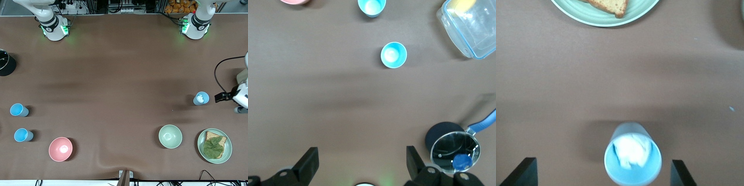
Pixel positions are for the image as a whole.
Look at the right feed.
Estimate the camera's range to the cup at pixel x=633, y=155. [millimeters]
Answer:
roughly 345 mm
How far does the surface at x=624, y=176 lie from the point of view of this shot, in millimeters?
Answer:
roughly 334 mm
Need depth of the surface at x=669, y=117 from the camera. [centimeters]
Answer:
roughly 38.3 cm
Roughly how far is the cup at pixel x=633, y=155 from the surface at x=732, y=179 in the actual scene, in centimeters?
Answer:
roughly 19.7 cm
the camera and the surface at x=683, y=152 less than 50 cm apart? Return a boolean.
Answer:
true
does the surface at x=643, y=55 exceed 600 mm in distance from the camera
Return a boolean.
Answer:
false
